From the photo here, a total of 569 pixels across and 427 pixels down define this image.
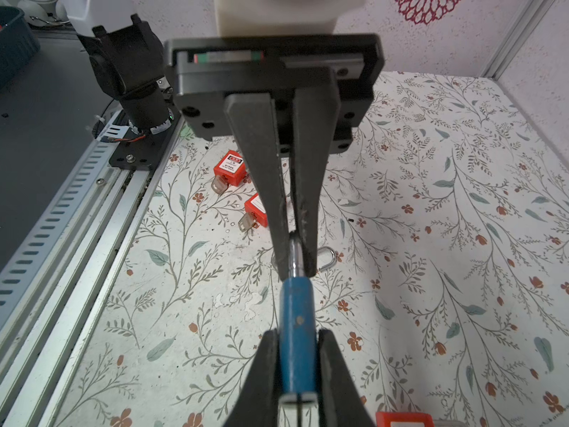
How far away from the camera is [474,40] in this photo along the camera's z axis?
22.10 inches

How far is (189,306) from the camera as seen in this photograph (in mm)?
280

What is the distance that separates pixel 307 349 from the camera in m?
0.08

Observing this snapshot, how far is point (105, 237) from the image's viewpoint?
1.069 feet

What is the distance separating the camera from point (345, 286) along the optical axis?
29.0 centimetres

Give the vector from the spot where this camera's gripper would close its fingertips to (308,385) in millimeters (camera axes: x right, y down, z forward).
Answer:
(1, -3, -28)

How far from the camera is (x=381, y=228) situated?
0.33 m

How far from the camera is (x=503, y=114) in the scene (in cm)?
48.3

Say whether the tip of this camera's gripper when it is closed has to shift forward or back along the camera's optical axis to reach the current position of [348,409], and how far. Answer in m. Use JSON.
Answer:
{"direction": "back", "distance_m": 0.040}

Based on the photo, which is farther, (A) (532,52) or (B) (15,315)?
(A) (532,52)

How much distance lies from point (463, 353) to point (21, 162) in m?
0.65

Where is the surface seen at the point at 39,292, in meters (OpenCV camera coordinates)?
(-0.271, 0.081, 0.287)

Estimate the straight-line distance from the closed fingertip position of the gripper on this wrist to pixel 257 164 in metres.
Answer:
0.07

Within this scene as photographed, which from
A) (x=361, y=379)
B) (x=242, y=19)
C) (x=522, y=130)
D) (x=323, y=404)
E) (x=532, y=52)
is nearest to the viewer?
(x=323, y=404)

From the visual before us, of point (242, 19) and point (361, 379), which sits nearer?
point (242, 19)

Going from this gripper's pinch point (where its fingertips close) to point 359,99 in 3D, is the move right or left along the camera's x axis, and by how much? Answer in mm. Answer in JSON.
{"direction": "right", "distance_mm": 34}

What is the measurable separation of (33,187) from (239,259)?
319 mm

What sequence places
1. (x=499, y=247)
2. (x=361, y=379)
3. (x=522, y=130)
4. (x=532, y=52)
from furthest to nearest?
(x=532, y=52) > (x=522, y=130) > (x=499, y=247) > (x=361, y=379)

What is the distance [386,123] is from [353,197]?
198mm

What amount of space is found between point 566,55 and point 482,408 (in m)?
0.65

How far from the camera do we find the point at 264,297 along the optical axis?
0.932 ft

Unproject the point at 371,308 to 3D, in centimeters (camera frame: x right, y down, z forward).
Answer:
(10.3, 10.3, 27.7)

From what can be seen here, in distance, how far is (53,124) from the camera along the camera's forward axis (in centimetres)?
44.1

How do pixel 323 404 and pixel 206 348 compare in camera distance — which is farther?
pixel 206 348

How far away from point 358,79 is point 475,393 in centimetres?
30.2

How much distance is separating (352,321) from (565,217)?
0.38 meters

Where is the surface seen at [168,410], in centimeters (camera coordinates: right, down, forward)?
(-10.5, 16.8, 23.2)
